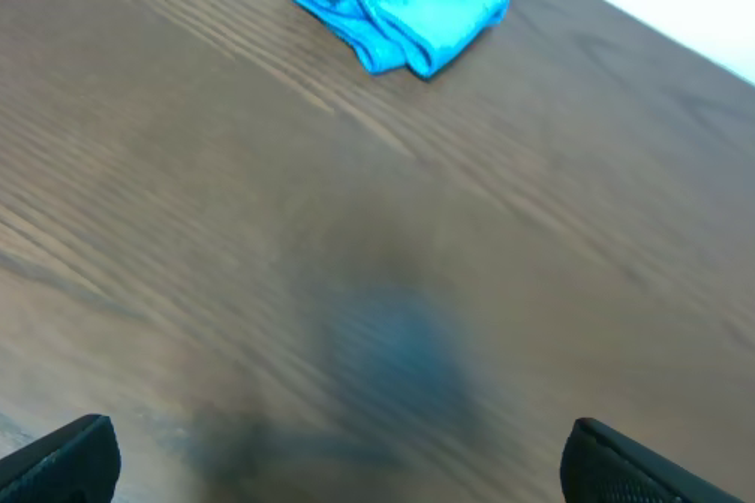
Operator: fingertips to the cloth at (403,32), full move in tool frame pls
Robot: right 4.8 centimeters; up 7.3 centimeters; forward 31.5 centimeters
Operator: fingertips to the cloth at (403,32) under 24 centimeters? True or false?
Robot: false
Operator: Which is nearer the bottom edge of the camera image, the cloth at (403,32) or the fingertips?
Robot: the fingertips
